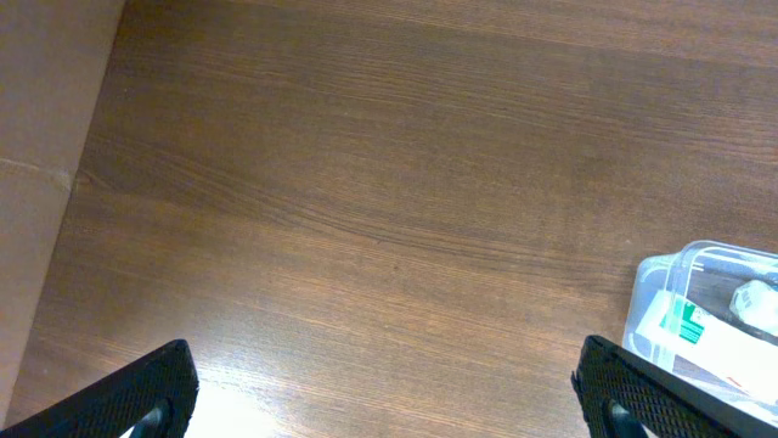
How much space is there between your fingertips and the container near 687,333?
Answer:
About 40.4 centimeters
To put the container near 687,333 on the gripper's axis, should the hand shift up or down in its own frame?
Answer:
Down
